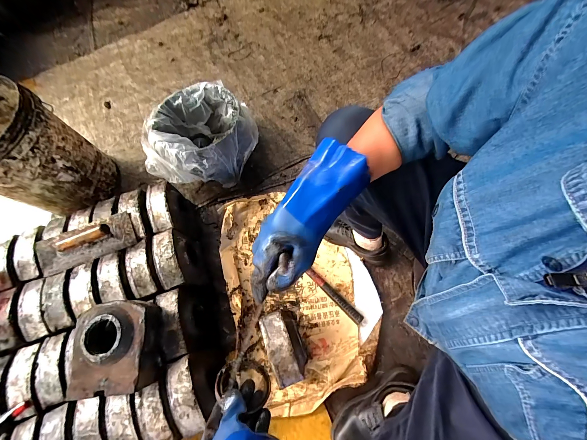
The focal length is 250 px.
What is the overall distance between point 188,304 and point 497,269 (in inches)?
25.87

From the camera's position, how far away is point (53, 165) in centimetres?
72.1

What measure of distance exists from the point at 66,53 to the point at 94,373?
146.1 centimetres

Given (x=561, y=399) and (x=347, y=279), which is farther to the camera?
(x=347, y=279)

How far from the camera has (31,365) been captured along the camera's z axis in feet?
1.982

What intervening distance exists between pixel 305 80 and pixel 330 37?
22.1 centimetres

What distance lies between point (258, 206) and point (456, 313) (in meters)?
0.678

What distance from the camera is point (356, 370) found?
2.217 ft

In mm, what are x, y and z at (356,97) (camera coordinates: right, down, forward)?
(244, -471, 966)

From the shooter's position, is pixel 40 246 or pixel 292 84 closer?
pixel 40 246

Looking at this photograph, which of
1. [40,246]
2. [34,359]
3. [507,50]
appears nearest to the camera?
[507,50]

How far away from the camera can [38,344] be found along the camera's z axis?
0.630 m

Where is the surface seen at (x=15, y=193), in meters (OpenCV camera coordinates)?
(-0.787, -0.074, 0.709)

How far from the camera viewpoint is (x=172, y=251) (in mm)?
668

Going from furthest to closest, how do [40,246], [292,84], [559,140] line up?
1. [292,84]
2. [40,246]
3. [559,140]

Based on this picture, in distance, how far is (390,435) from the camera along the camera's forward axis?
14.41 inches

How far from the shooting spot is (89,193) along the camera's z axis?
84.9cm

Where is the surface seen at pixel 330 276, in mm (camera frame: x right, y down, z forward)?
(117, 180, 795)

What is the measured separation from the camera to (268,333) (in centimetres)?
59.1

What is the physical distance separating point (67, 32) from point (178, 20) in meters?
0.566

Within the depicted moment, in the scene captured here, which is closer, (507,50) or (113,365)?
(507,50)

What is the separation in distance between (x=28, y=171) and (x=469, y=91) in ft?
3.247

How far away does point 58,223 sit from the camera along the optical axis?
71.7 cm
